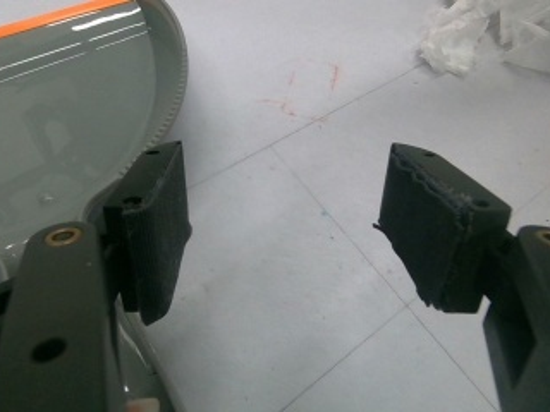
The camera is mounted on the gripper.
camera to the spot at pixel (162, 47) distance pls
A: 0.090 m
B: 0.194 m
B
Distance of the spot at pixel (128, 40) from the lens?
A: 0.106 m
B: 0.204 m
B
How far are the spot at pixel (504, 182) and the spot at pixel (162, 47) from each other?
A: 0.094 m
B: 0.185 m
B
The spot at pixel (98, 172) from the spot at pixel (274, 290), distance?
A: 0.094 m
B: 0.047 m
A
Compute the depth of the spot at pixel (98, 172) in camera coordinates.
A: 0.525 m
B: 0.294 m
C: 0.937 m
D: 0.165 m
D
